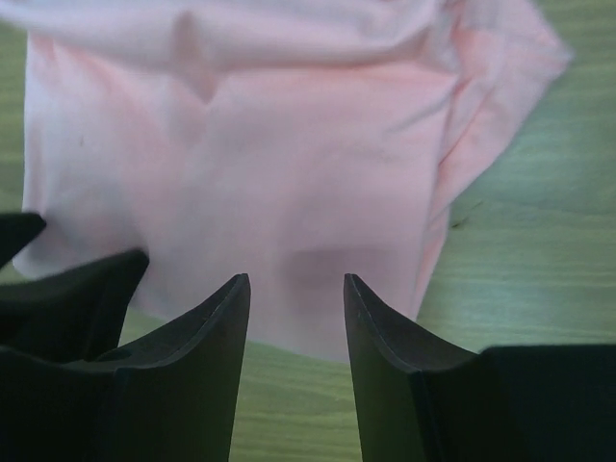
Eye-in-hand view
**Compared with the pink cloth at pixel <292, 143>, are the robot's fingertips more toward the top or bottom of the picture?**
The robot's fingertips are nearer the bottom of the picture than the pink cloth at pixel <292, 143>.

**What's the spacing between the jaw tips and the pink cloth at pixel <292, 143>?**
I'd put it at 8.9 cm.

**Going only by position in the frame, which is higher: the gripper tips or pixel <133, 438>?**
In the frame, the gripper tips appear higher than pixel <133, 438>.

